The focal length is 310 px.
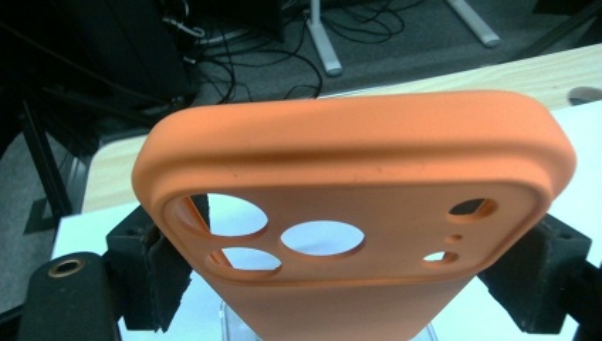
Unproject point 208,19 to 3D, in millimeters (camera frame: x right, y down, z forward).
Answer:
(-463, -753, 1525)

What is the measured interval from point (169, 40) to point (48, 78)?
39.7cm

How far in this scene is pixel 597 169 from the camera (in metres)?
0.268

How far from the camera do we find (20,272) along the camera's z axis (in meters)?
0.955

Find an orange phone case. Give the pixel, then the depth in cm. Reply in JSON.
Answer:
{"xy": [355, 206], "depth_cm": 5.3}

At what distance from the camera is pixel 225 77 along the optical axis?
1.415 metres

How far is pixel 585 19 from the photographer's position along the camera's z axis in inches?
45.41

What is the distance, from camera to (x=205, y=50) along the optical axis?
4.918 ft

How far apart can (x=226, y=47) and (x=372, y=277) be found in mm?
1627

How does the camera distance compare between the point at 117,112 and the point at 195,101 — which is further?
the point at 195,101

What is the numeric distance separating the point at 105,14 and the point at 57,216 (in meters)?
0.659

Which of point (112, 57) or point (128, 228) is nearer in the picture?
point (128, 228)

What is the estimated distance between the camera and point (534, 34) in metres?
1.422

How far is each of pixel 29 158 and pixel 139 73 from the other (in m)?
0.572

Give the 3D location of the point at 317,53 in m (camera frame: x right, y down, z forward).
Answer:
(0.077, -0.560, 1.469)

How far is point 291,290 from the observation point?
80 mm

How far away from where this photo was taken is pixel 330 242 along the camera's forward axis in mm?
249

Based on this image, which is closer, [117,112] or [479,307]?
[479,307]
